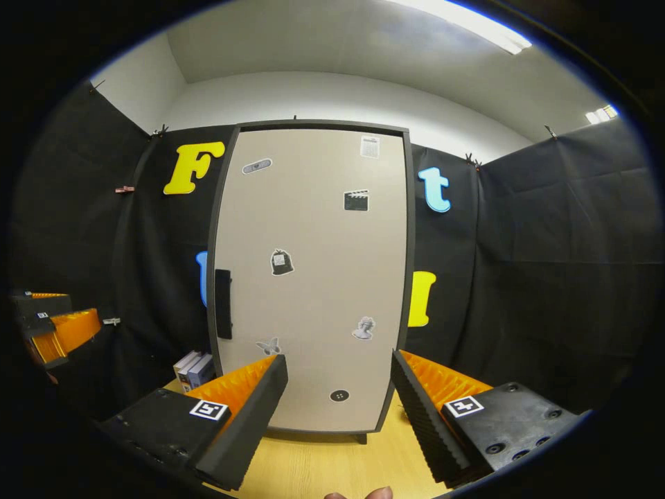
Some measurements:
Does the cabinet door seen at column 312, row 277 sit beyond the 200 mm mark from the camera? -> yes
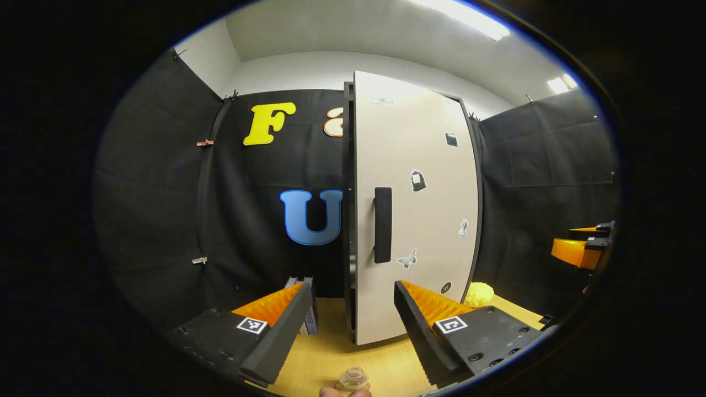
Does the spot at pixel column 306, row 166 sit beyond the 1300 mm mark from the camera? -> no
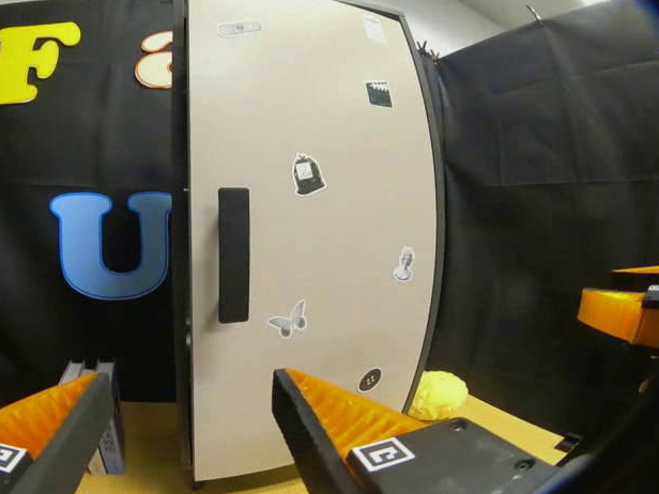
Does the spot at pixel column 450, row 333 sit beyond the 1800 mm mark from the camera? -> no
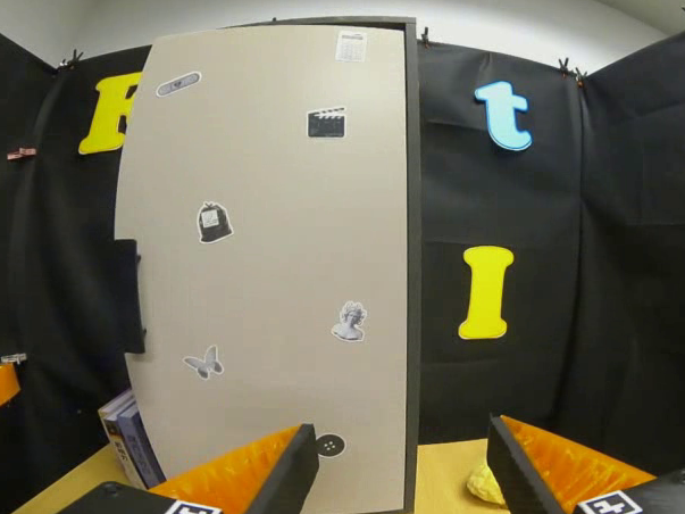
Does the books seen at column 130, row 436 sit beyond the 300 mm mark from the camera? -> yes
